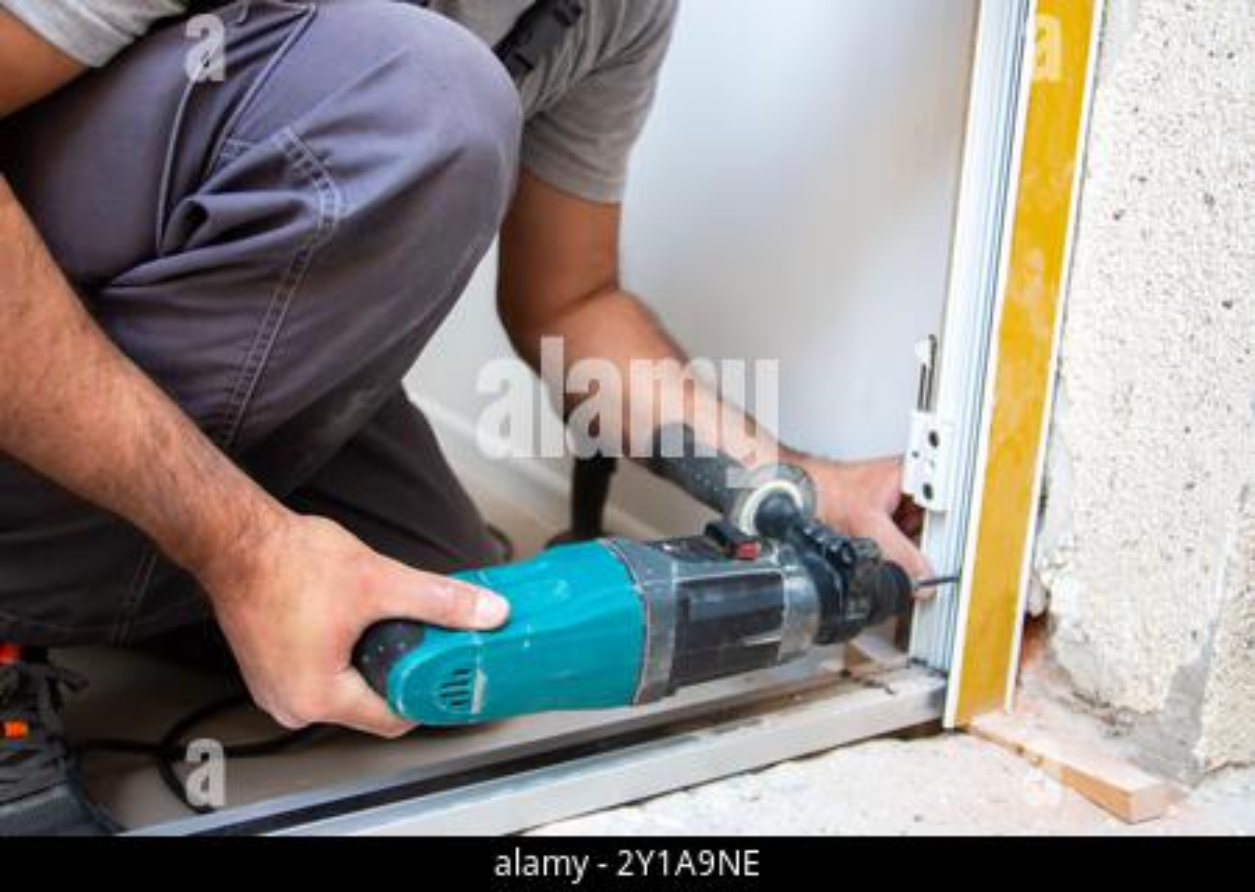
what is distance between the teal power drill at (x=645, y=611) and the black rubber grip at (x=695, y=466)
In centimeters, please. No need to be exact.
24 cm.

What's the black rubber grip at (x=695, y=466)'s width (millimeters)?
33 mm.

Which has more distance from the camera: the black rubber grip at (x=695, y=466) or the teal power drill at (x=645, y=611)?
The black rubber grip.

